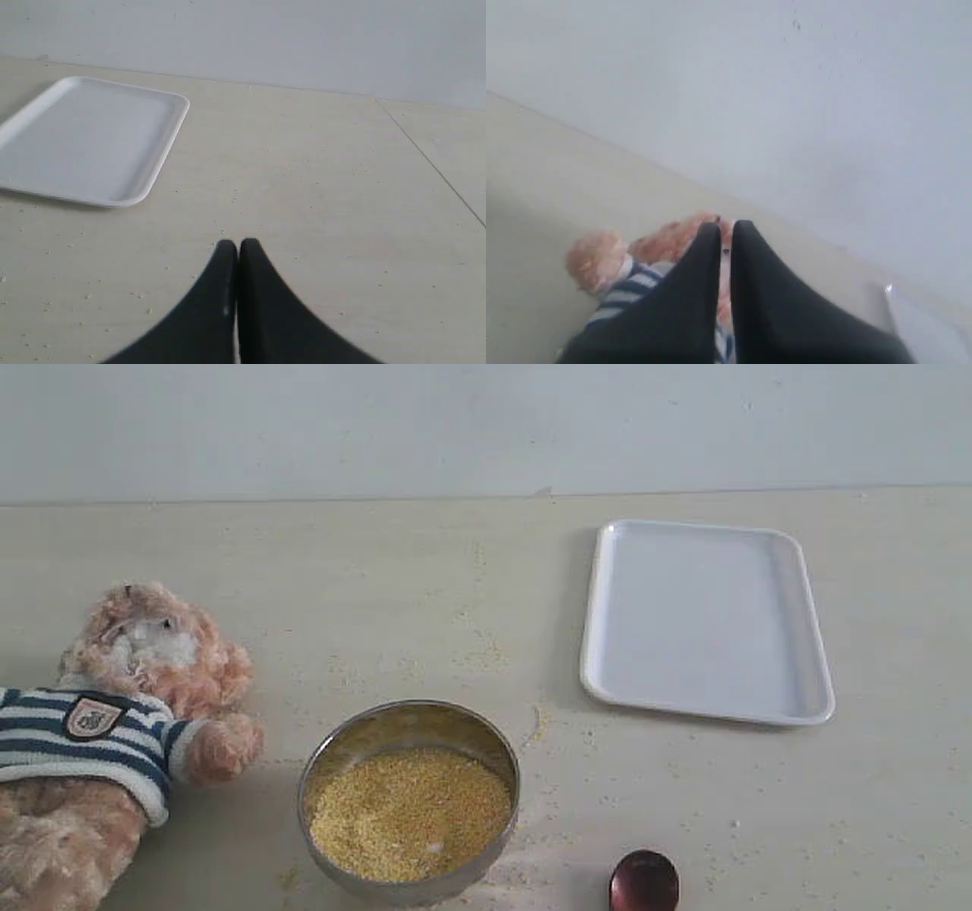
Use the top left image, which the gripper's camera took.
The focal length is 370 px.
Laterally, the tray at (83,136) lies away from the gripper tips by 18.8 centimetres to the left.
The approach-axis offset between the TCP and the tray at (83,136) is 34.4 centimetres.
